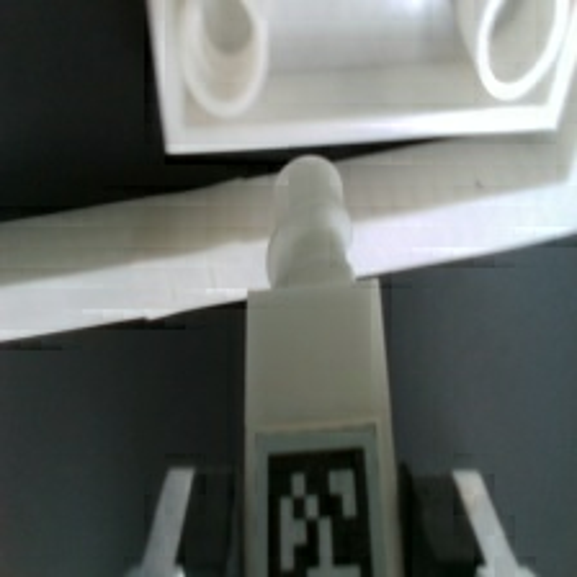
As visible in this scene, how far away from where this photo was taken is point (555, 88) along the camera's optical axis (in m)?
0.17

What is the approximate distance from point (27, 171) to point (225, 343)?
119 mm

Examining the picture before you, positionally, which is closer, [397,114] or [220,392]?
[397,114]

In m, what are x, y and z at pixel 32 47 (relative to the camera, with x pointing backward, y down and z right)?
(-0.181, -0.059, -0.115)

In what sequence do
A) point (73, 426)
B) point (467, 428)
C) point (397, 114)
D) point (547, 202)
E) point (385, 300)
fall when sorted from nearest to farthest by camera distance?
point (397, 114), point (547, 202), point (385, 300), point (73, 426), point (467, 428)

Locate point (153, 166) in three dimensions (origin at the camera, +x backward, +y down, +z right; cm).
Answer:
(-20.8, -3.4, -7.1)

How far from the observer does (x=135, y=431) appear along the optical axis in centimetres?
29.1

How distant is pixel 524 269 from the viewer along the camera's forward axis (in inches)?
10.02

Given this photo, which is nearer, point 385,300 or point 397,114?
point 397,114

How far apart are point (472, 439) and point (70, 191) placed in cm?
29.4

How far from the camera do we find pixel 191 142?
169 mm

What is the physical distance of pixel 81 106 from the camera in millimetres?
193

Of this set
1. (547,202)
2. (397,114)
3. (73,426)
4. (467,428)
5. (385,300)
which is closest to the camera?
(397,114)

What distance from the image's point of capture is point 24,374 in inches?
10.34

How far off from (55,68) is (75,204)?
43 millimetres

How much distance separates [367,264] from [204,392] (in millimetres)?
133

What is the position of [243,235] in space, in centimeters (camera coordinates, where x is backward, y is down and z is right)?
(-19.6, -1.3, -2.4)

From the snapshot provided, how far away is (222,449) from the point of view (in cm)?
30.5

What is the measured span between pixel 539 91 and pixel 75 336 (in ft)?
0.85

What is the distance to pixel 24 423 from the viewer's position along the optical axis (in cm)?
28.1

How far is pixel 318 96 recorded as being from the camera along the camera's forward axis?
0.585 ft

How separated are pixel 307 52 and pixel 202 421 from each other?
17.2 centimetres

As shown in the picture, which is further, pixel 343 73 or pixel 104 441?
pixel 104 441
